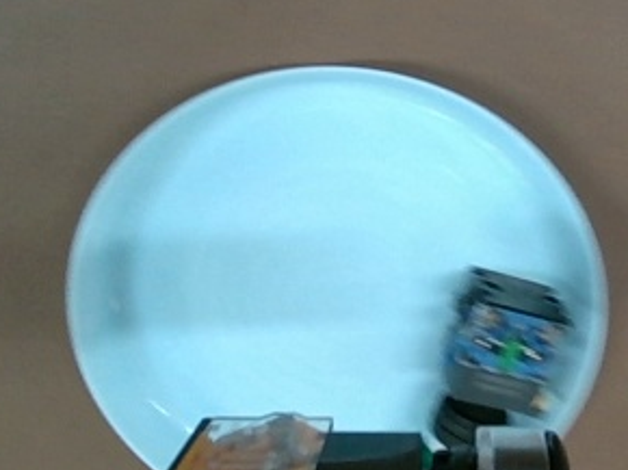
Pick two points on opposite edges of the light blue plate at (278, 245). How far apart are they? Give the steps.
Real size ≈ 18.1 cm
Edge pixels: (67, 285), (595, 234)
Apparent size = sqrt((595 - 67)^2 + (285 - 234)^2) = 530 px
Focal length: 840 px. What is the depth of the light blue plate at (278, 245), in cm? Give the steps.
Distance from the camera = focal length * real size / apparent size = 840 * 18.1 / 530 = 28.7 cm
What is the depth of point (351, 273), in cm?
30.5
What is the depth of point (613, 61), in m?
0.283
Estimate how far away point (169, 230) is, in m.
0.296
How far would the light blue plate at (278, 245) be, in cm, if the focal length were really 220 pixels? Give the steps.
Distance from the camera = focal length * real size / apparent size = 220 * 18.1 / 530 = 7.5 cm
